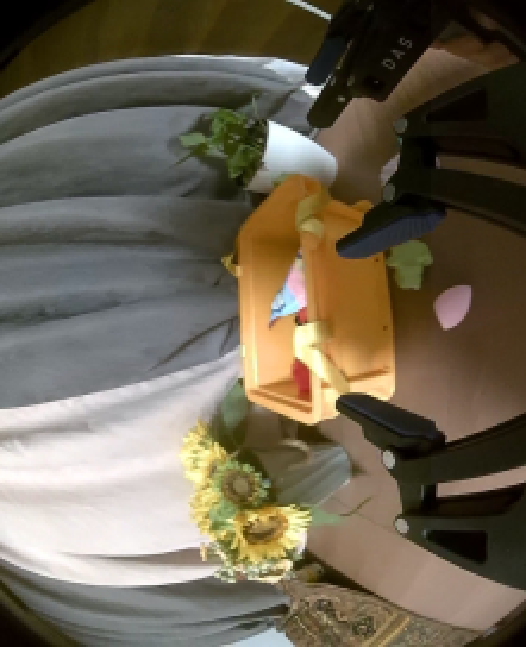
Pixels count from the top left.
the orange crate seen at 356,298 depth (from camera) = 11.3 in
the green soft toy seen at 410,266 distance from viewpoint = 9.8 in
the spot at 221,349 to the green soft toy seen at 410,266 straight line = 15.3 in
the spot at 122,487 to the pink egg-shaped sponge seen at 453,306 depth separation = 4.3 in
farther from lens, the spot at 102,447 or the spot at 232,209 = The spot at 232,209
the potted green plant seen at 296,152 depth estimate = 12.7 in
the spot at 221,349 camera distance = 19.9 in
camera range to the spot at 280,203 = 12.1 in
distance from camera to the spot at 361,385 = 10.8 in
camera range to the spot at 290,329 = 16.5 in
